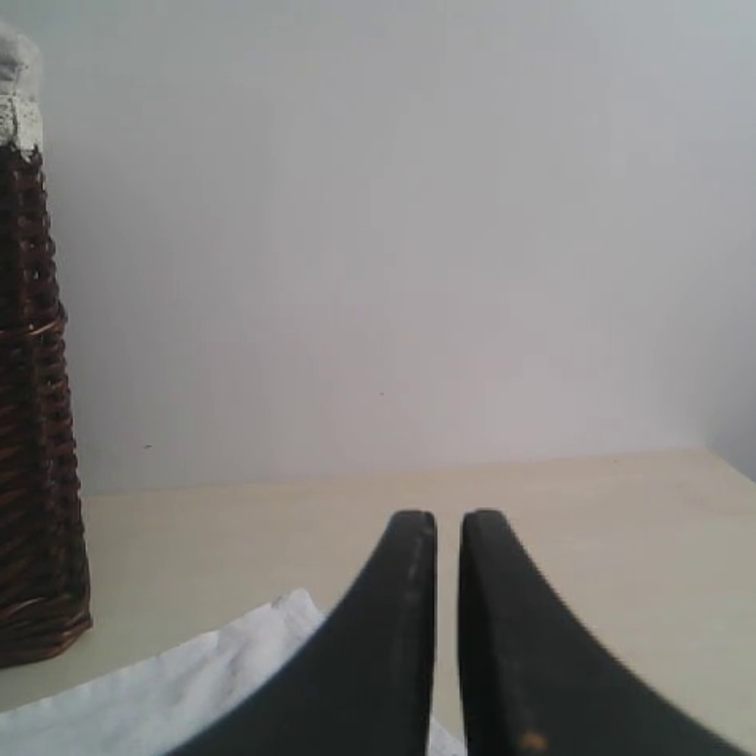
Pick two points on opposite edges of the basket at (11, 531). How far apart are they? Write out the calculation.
Physical size ≈ 30.3 cm
Edge pixels: (15, 149), (15, 663)
Size in the image = 663 - 149 = 514 px
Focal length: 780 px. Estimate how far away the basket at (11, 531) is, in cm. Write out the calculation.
Distance = focal length × physical size / size in the image = 780 × 30.3 / 514 = 46.0 cm
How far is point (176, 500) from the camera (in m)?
0.687
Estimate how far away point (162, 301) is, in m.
0.652
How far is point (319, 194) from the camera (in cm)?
64.7
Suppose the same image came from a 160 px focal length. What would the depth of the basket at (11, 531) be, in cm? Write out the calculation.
Distance = focal length × physical size / size in the image = 160 × 30.3 / 514 = 9.4 cm
